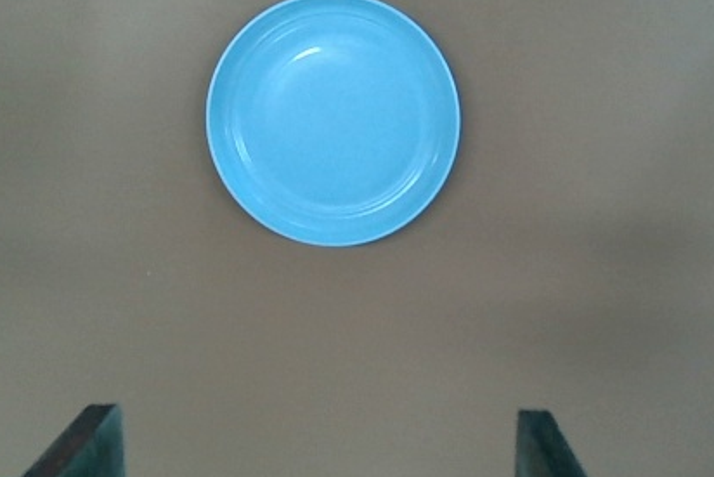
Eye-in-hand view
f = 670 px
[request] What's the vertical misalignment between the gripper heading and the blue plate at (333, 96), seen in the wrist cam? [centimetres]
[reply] 8.4 centimeters up
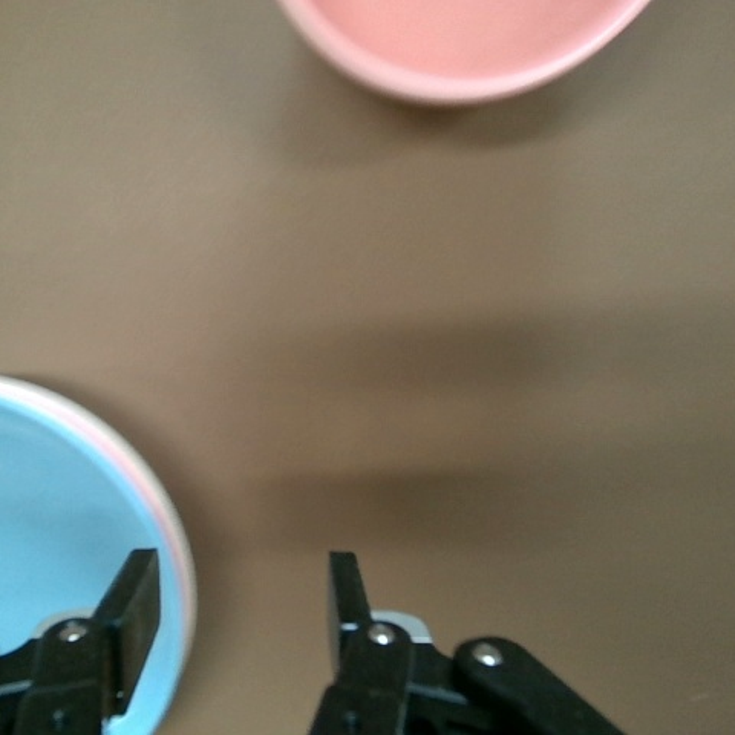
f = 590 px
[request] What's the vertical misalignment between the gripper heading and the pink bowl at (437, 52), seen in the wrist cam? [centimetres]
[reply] 17.2 centimeters up
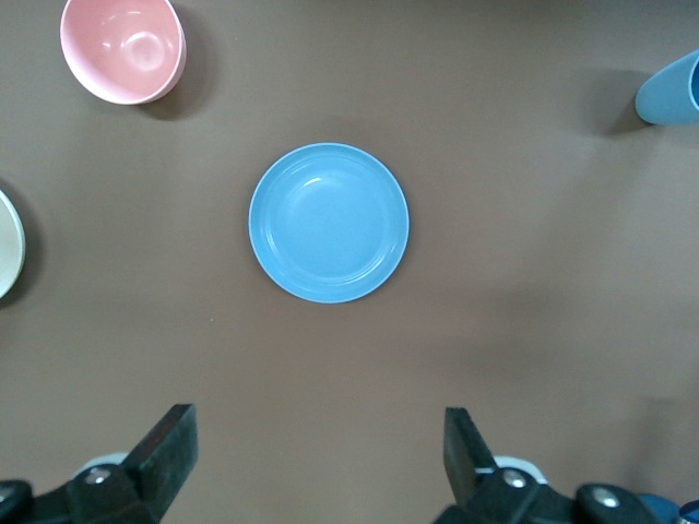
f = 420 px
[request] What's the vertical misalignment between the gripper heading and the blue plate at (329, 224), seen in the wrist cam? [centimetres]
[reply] 6.6 centimeters up
